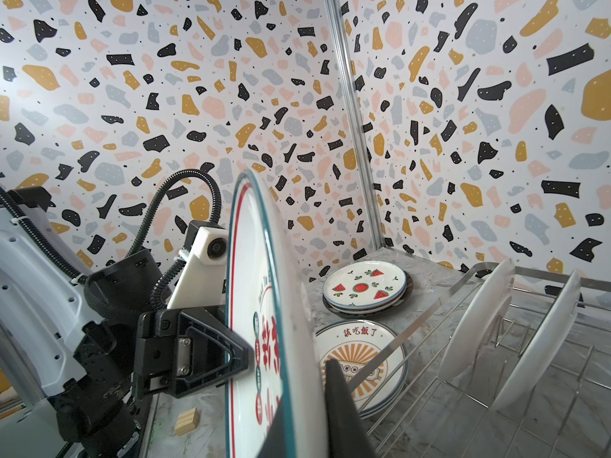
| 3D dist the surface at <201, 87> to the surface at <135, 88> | 15.5 centimetres. |
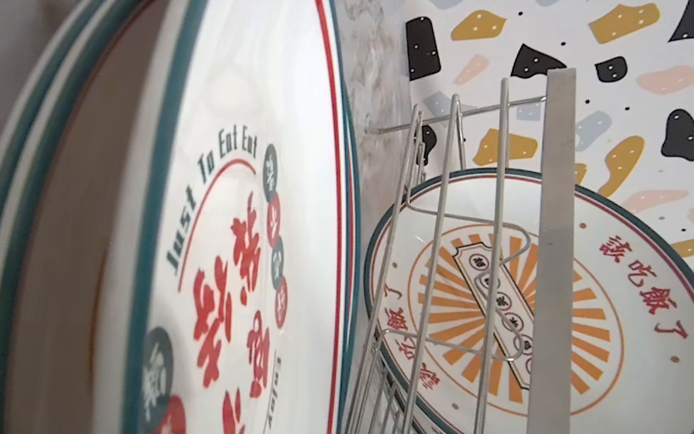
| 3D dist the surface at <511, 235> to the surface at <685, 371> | 10.0 centimetres. |
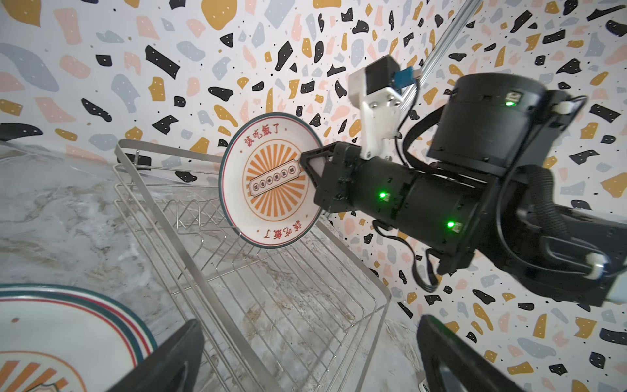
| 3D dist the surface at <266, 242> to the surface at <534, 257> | 26.7 centimetres. |
